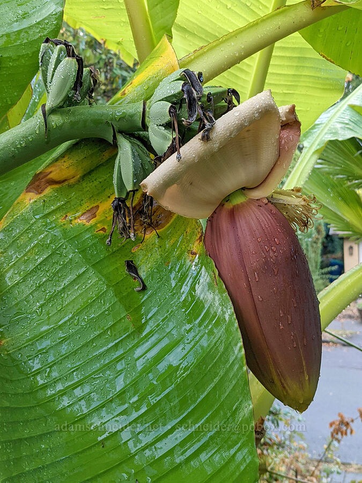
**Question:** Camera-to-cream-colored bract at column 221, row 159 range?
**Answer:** Maybe 555 millimetres.

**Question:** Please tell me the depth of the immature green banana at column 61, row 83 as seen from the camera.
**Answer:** Close to 564 millimetres.

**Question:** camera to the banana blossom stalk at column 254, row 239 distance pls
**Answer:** It's roughly 609 millimetres from the lens.

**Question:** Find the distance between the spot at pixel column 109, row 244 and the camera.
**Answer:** 617 millimetres.

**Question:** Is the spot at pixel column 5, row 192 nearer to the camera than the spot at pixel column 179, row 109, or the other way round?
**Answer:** The spot at pixel column 179, row 109 is nearer.

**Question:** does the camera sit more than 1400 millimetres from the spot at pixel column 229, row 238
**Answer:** nope

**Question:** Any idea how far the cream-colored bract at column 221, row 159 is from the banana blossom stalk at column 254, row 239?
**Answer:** It's about 93 millimetres.

